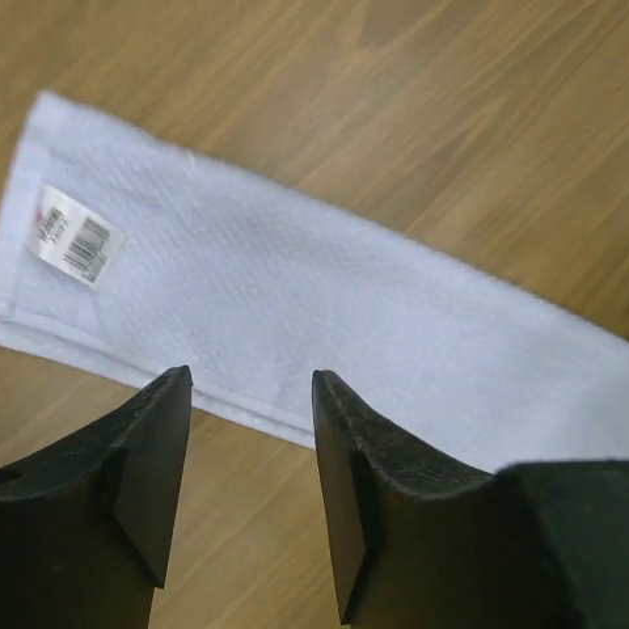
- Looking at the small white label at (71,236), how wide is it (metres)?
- 0.041 m
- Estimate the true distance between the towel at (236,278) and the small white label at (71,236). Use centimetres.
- 8.5 cm
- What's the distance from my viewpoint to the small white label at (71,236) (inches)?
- 10.0 in
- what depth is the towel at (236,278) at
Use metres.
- 0.269 m
